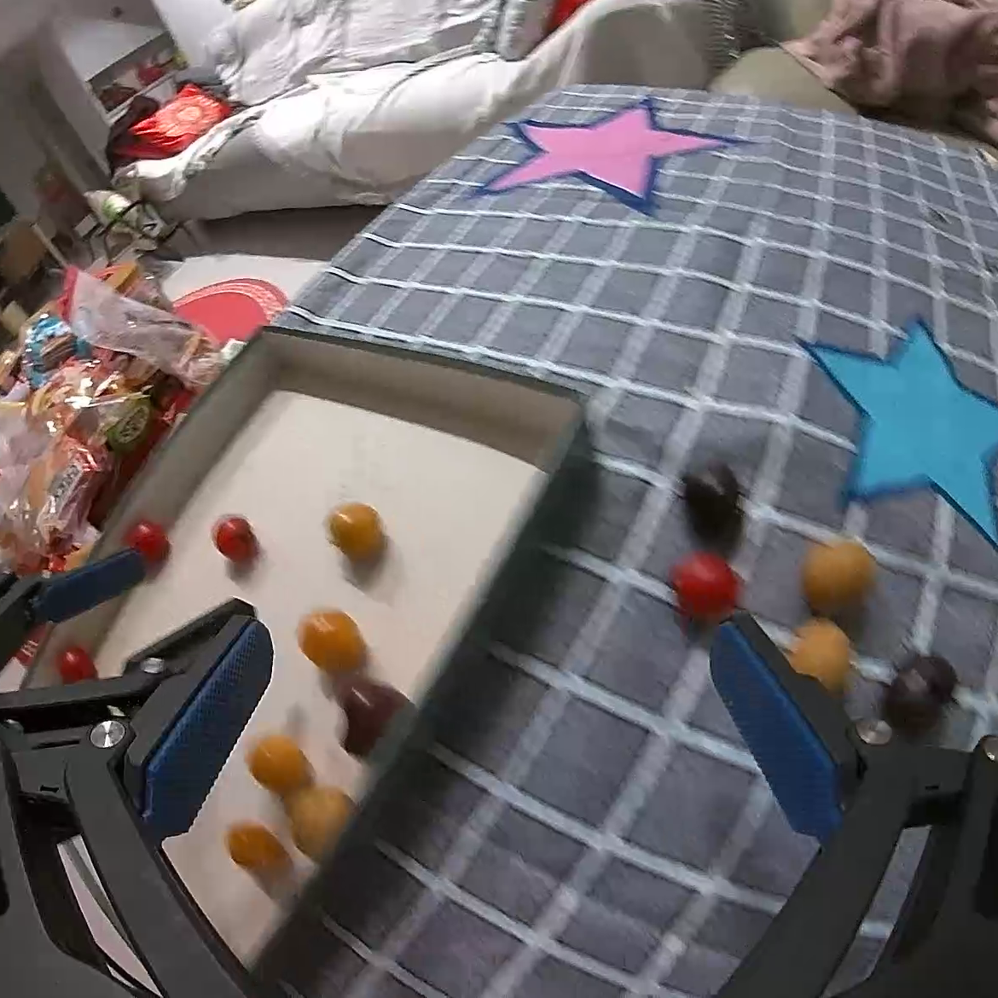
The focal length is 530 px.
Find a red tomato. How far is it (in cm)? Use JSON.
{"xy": [705, 583], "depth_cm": 15.6}
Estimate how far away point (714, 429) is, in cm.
20.2
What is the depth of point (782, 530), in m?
0.172
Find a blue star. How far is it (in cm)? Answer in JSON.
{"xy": [921, 419], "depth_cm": 17.3}
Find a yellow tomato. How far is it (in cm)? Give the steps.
Location: (356, 531)
Opposite edges: (348, 504), (362, 560)
Apparent size = √((362 - 348)² + (560 - 504)²) = 58 px
Actual size ≈ 2.4 cm
Distance from the camera = focal length · actual size / apparent size = 530 · 2.4 / 58 = 21.9 cm
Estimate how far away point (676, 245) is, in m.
0.273
